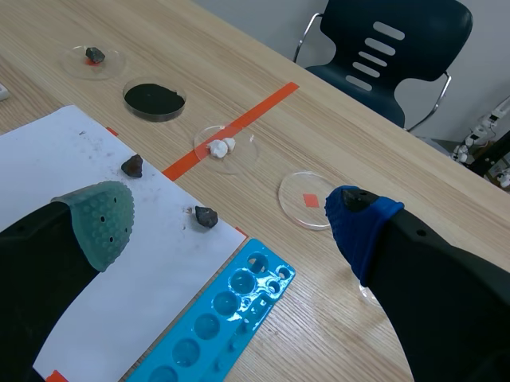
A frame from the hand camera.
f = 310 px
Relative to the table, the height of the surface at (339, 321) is 0.0 cm.
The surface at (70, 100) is 0.0 cm above the table.
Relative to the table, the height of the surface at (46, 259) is 23.0 cm.
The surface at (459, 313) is 26.1 cm above the table.
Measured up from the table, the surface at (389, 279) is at 24.3 cm.
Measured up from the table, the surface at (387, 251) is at 24.7 cm.
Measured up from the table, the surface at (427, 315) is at 25.1 cm.
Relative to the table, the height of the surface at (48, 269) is 22.8 cm.
